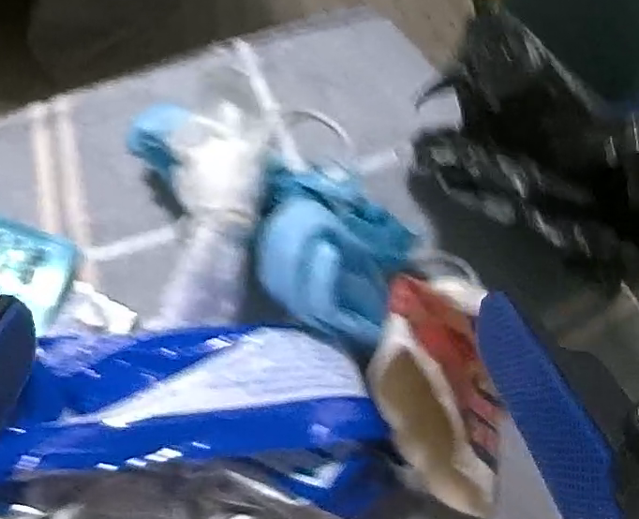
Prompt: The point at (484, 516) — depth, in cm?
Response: 21.8 centimetres.

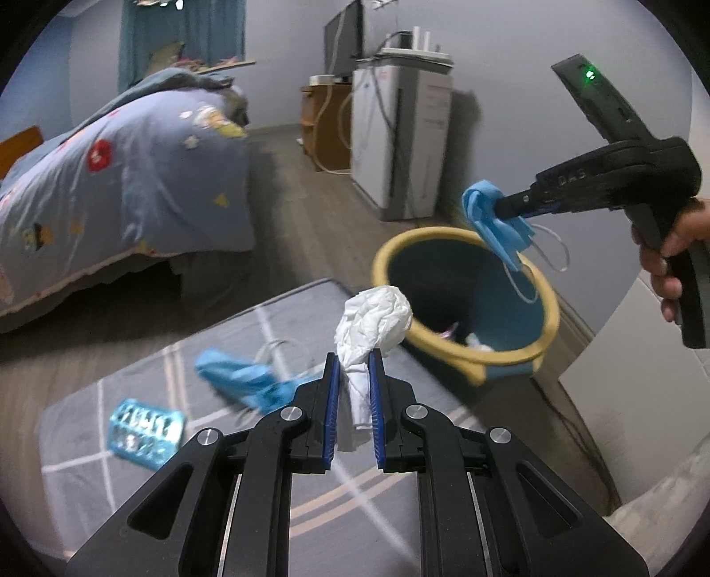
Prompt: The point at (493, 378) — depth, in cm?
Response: 23.3 centimetres.

